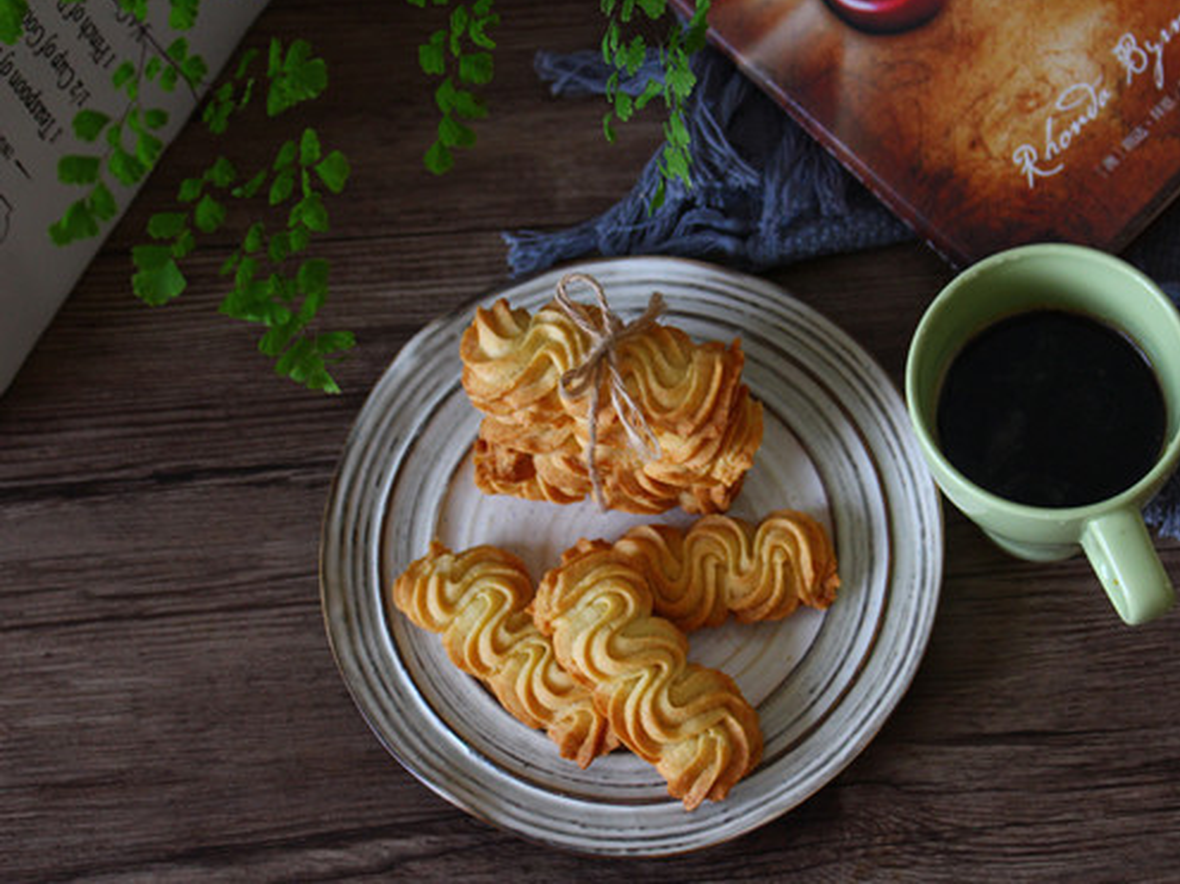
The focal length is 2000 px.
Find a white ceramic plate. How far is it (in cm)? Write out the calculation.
Location: (771, 663)
Opposite edges: (332, 639), (938, 506)
Apparent size = sqrt((938 - 332)**2 + (639 - 506)**2) = 620 px
Real size ~ 20.4 cm
Distance from the camera = focal length * real size / apparent size = 2000 * 20.4 / 620 = 65.8 cm
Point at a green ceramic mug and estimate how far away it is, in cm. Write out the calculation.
Location: (1116, 310)
Opposite edges: (1016, 248), (1126, 620)
Apparent size = sqrt((1126 - 1016)**2 + (620 - 248)**2) = 388 px
Real size ~ 12.0 cm
Distance from the camera = focal length * real size / apparent size = 2000 * 12.0 / 388 = 61.9 cm
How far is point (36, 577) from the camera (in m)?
0.69
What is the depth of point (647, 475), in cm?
64.3
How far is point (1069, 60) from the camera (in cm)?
67.2
